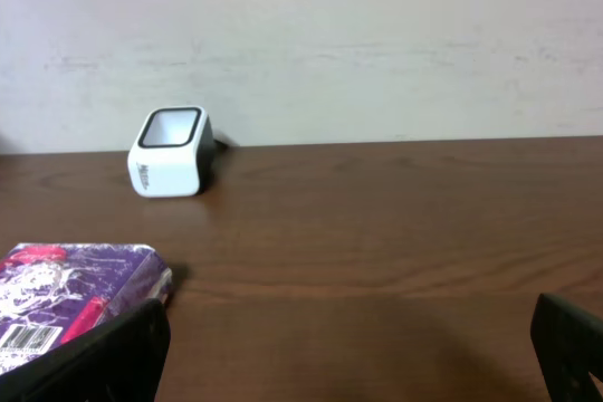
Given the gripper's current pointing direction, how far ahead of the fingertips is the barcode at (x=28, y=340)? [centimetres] Roughly 9.3 cm.
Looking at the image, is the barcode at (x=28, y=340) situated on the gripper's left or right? Should be left.
